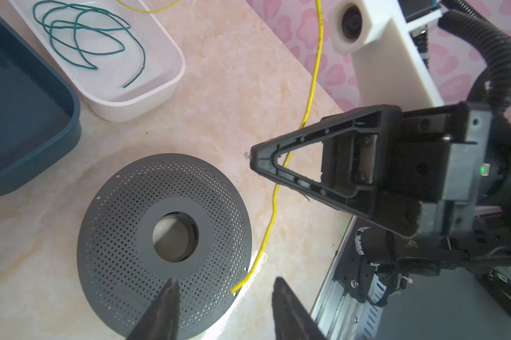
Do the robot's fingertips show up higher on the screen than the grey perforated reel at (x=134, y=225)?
No.
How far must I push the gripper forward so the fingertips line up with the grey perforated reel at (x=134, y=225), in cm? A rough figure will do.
12 cm.
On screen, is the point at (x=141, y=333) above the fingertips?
No.
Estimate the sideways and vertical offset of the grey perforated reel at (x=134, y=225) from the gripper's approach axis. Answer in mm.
Left 99 mm; down 69 mm.
